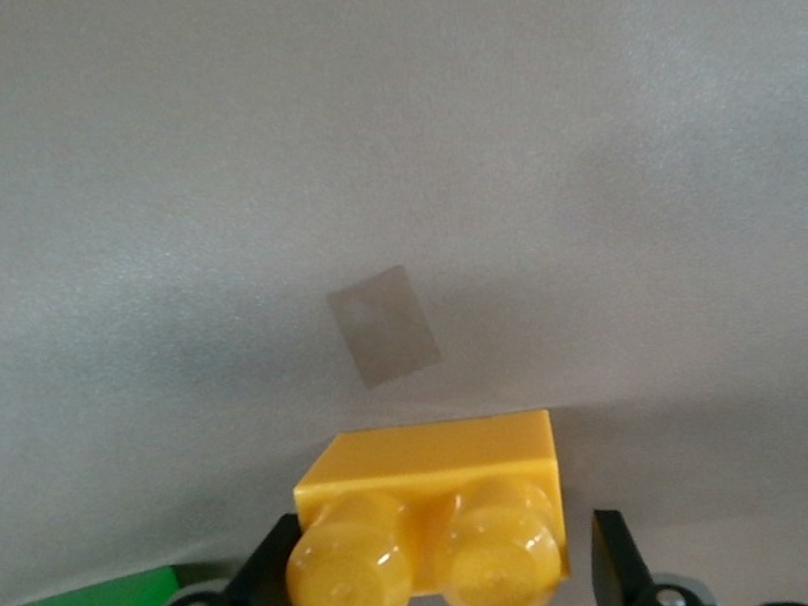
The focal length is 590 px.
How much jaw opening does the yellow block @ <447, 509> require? 0.057 meters
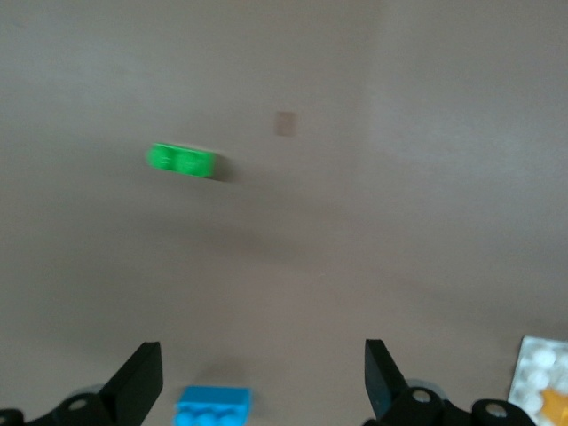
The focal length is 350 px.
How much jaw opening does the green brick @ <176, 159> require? 0.031 meters
